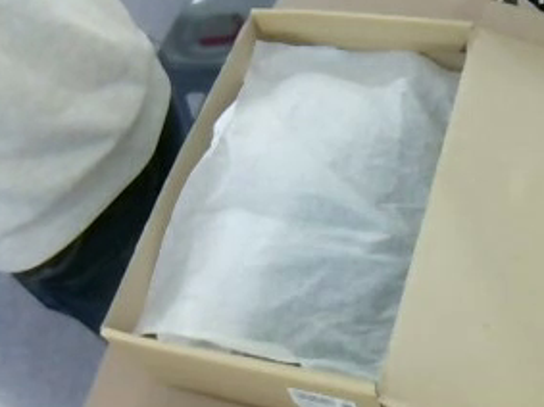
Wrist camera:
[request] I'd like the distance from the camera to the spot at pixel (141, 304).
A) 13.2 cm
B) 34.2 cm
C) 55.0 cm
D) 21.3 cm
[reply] C
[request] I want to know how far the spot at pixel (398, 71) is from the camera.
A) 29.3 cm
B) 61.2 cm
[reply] B
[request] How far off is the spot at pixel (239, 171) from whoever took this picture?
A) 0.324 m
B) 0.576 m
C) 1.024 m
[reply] B
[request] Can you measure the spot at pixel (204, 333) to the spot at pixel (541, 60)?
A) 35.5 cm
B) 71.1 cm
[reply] A
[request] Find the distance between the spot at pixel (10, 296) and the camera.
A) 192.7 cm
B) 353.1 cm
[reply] A
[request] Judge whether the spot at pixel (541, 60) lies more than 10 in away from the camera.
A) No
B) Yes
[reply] B
